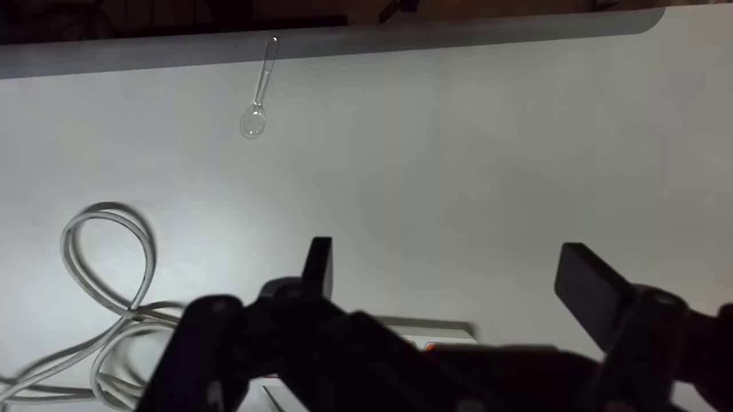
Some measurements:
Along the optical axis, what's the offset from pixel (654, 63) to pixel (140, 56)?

-13.0 cm

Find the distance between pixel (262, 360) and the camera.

11.4 cm

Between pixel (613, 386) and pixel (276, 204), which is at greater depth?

Pixel (276, 204)

